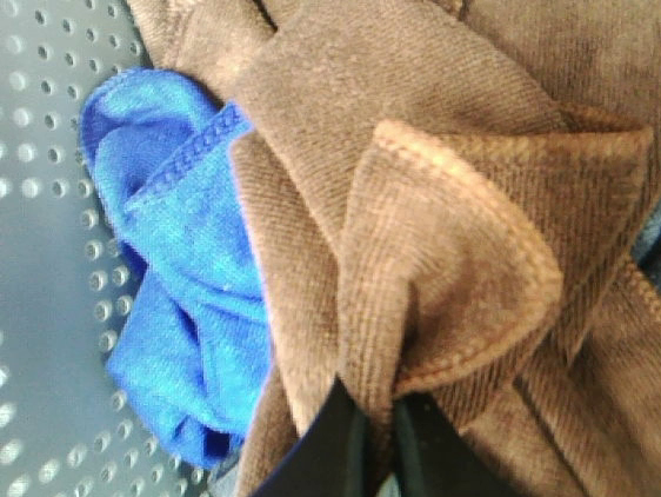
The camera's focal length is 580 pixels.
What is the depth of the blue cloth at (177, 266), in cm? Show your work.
Real span: about 13.5 cm
Edges: (159, 71), (197, 466)
Span in the image = sqrt((197 - 159)^2 + (466 - 71)^2) = 397 px
Depth = focal length * real span / span in the image = 580 * 13.5 / 397 = 19.7 cm
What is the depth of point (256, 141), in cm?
13.7
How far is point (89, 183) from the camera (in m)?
0.190
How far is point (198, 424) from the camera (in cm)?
20.0
